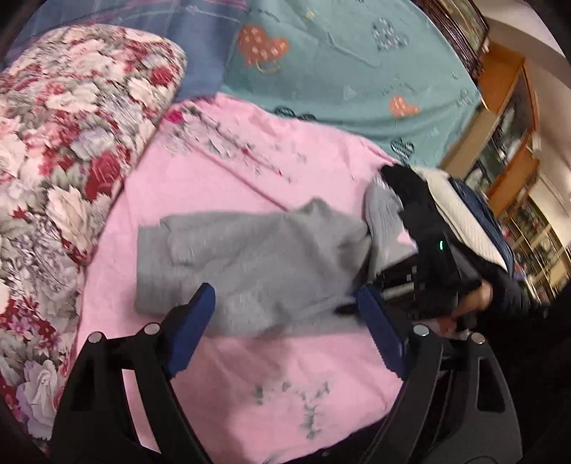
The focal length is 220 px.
Locate a pink bedsheet and estimate the distance from the camera (mm). -> (285,392), 169 mm
Please report the distance between the lens and point (421,235). (Unit: mm) Number only. -> 168
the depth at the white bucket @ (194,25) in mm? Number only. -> Not in the image
Compared with point (165,157), is point (209,340) farther from the camera? (yes/no) -> No
